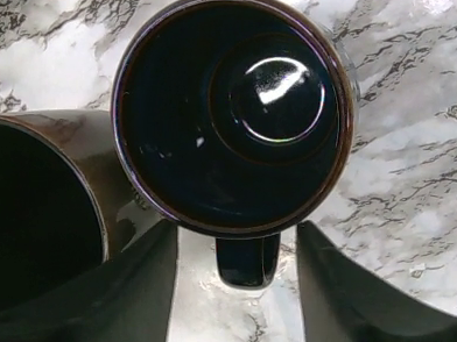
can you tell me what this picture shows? a top-down view of two dark, glossy mugs on a white and grey marble-patterned surface, with dark gripper fingers at the bottom edge.
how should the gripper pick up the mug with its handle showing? grip it gently by the handle and keep it upright
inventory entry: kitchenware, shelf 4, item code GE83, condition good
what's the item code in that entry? GE83
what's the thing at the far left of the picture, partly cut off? a dark mug or cup
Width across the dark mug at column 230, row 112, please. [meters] It's about 0.064 m across.
